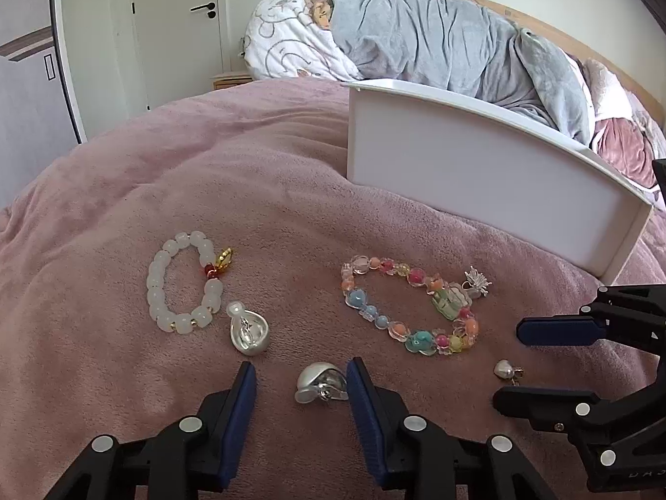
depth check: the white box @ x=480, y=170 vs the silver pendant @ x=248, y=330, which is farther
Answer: the white box
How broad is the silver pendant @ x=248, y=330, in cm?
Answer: around 1.9 centimetres
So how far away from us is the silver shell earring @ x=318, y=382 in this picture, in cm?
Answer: around 12.3 centimetres
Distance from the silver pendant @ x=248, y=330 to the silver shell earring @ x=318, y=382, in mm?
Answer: around 41 millimetres
